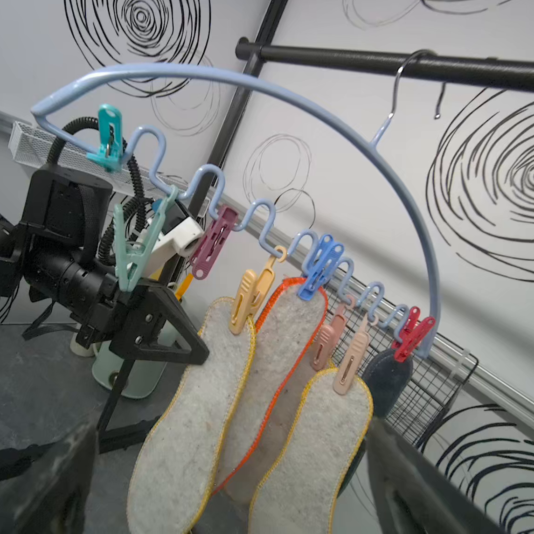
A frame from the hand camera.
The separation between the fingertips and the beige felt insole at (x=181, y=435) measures 0.205 meters.
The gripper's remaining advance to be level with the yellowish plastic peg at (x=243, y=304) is 0.159 meters.
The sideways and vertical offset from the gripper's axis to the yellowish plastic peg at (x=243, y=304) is 0.007 meters to the right and 0.068 meters down.
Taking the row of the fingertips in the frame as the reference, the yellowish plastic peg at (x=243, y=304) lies above it.
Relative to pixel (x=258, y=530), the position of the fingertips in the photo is higher.
